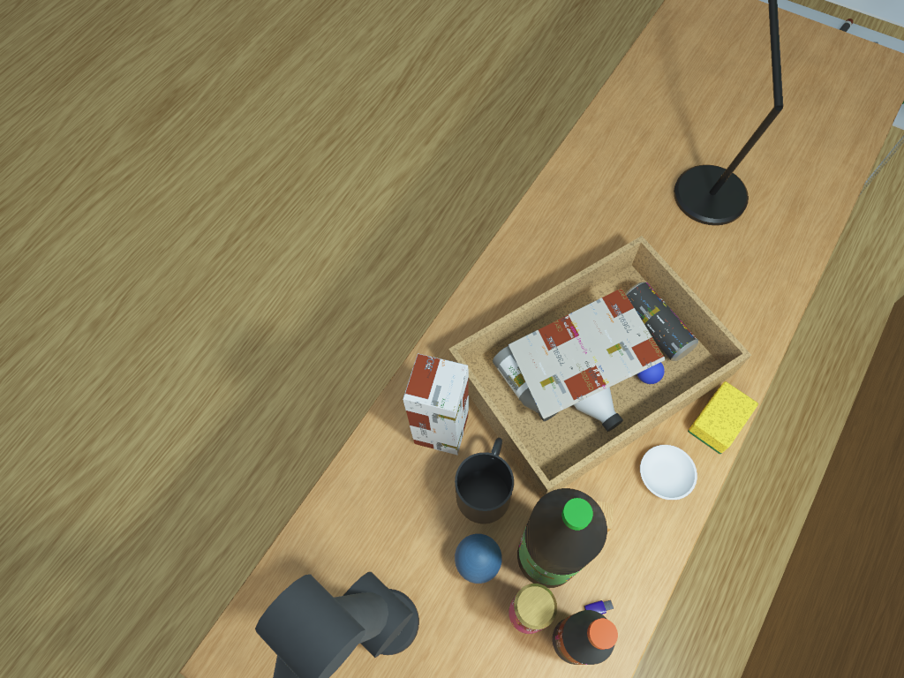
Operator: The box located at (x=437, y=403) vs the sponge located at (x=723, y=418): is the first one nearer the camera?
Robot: Yes.
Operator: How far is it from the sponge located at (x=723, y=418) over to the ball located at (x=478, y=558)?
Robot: 0.428 meters.
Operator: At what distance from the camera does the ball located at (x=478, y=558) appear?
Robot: 0.921 meters.
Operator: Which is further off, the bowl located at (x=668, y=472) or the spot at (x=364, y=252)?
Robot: The spot at (x=364, y=252).
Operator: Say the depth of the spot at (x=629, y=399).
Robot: 1.081 meters.
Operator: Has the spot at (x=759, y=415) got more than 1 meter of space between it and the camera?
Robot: Yes.
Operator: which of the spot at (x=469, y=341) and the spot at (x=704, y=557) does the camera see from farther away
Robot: The spot at (x=704, y=557).
